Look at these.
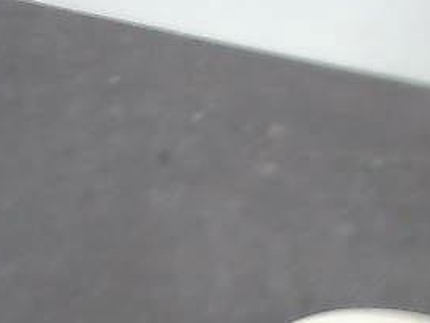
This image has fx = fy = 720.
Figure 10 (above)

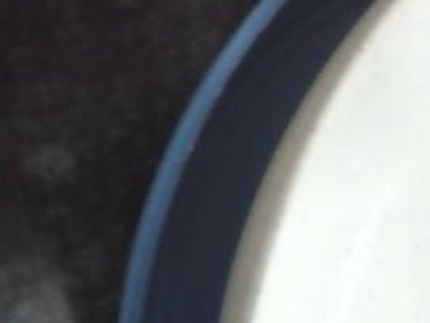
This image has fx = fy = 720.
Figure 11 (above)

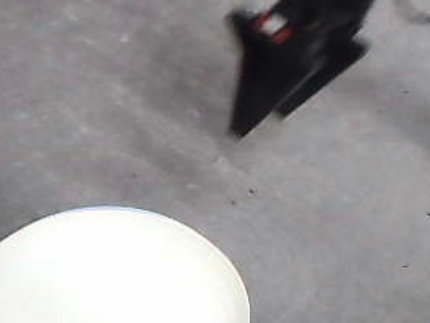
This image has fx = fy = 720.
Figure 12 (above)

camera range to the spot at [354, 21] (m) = 0.53
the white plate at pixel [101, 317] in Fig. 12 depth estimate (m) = 0.52
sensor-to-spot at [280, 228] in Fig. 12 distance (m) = 0.62
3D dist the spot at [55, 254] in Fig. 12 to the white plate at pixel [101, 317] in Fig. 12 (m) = 0.07
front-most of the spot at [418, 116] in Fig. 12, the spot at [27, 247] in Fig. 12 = spot at [27, 247] in Fig. 12
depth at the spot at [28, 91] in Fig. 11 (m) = 0.14
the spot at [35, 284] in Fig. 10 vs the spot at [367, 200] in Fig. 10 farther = spot at [367, 200] in Fig. 10
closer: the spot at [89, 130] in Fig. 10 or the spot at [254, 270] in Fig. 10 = spot at [254, 270] in Fig. 10
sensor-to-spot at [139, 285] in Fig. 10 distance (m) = 0.36
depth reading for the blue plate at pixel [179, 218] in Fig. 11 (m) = 0.16
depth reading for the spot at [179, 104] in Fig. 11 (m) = 0.16
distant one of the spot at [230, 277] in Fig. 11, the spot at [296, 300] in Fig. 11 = spot at [296, 300] in Fig. 11
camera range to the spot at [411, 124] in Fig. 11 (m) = 0.14
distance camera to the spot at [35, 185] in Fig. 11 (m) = 0.15
